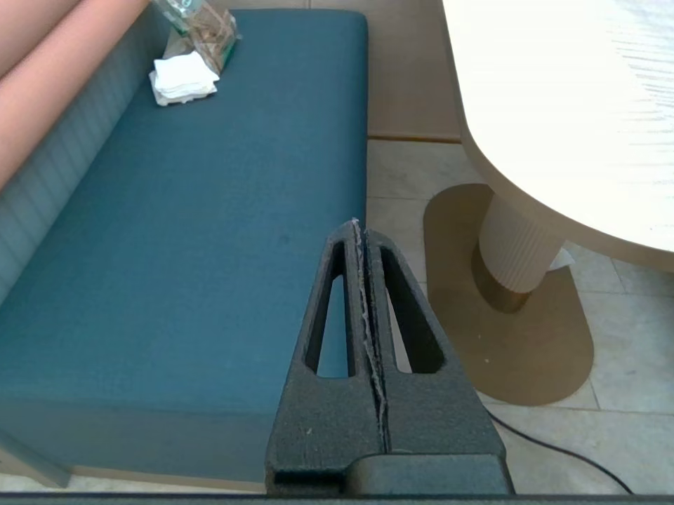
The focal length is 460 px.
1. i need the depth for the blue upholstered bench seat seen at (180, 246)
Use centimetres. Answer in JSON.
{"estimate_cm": 69.9}
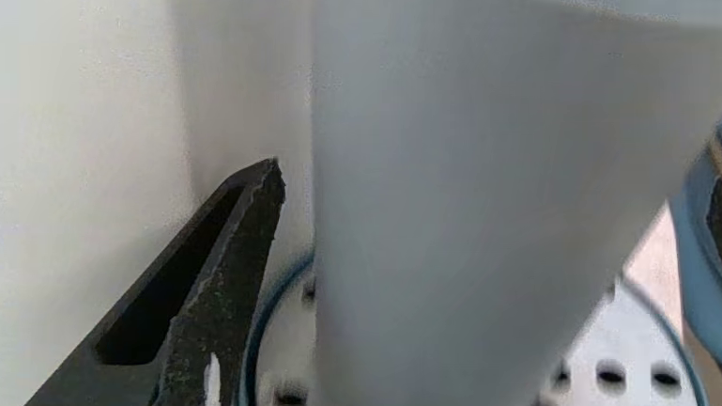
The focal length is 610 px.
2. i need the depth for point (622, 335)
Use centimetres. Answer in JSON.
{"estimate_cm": 17.8}
